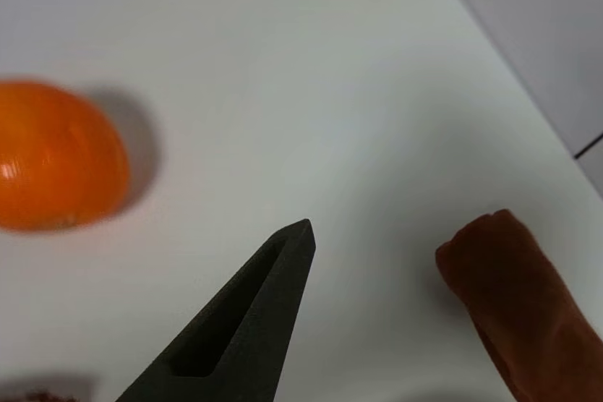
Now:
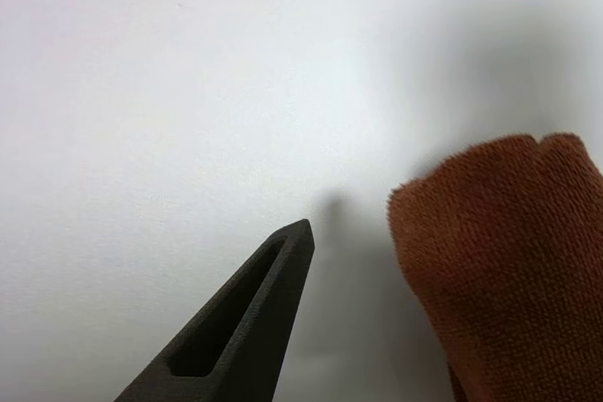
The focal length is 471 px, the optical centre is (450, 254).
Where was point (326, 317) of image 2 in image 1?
[405, 319]
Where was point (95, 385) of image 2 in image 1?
[305, 372]
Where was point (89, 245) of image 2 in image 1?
hidden
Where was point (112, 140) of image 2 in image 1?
hidden
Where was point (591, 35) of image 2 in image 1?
[501, 148]
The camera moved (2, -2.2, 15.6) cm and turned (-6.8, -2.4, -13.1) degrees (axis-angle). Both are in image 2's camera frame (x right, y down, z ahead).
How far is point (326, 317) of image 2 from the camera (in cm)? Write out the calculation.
Match in image 1: (405, 319)
Lens distortion: small
With the camera's turn undone = (405, 319) rotated by (6.8, 2.4, 13.1) degrees = (418, 254)
Disparity in x = 418 - 326 = 92 px
Pixels from centre = 418 - 450 = -32 px
Depth = (focal length × move right - pixels from centre × move ahead) / disparity = (471 × 2 - (-32) × 15.6) / 92 = (942 - (-499.2)) / 92 = 1441.2 / 92 = 15.7 cm
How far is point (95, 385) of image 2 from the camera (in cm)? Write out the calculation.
Match in image 1: (305, 372)
Lens distortion: small
With the camera's turn undone = (305, 372) rotated by (6.8, 2.4, 13.1) degrees = (313, 281)
Disparity in x = 313 - 95 = 218 px
Pixels from centre = 313 - 450 = -137 px
Depth = (focal length × move right - pixels from centre × move ahead) / disparity = (471 × 2 - (-137) × 15.6) / 218 = (942 - (-2137.2)) / 218 = 3079.2 / 218 = 14.1 cm
